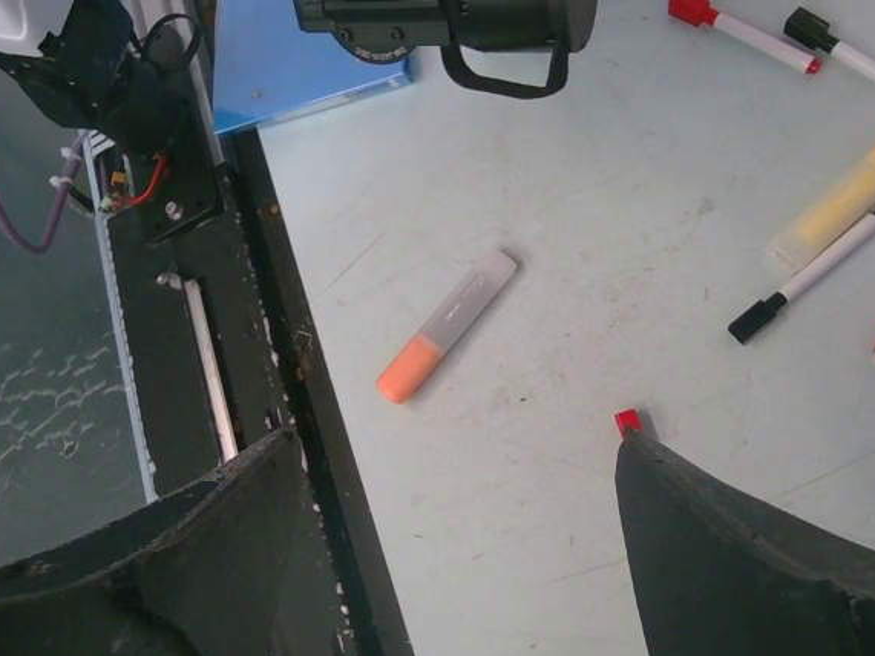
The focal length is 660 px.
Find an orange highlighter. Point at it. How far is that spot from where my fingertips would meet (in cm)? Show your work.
Where the fingertips would meet: pixel (458, 443), depth ~ 14.9 cm
Orange highlighter: pixel (489, 276), depth ~ 42.3 cm
Ahead = object depth - fingertip depth = 42.3 - 14.9 = 27.4 cm
Right of the fingertips ~ 1.7 cm
Down from the fingertips ~ -7.5 cm
Total distance = sqrt(ahead**2 + right**2 + down**2) = sqrt(27.4**2 + 1.7**2 + (-7.5)**2) = 28.5 cm
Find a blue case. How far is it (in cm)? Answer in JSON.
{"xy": [290, 75], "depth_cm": 50.5}
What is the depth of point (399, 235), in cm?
46.2
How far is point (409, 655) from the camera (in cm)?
39.8
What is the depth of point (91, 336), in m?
0.523
